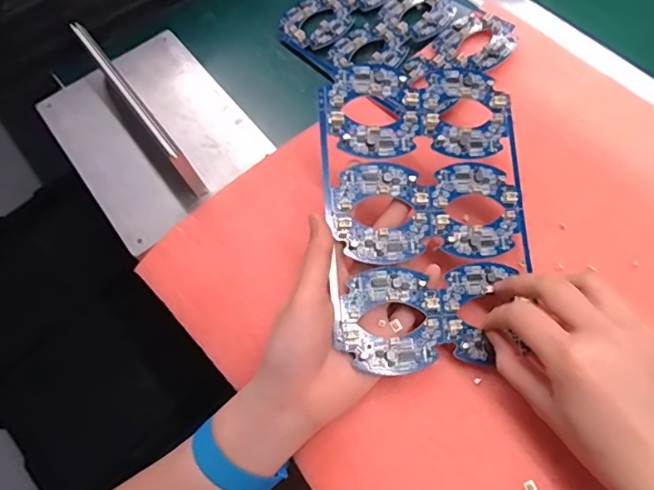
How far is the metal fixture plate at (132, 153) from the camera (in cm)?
40.9
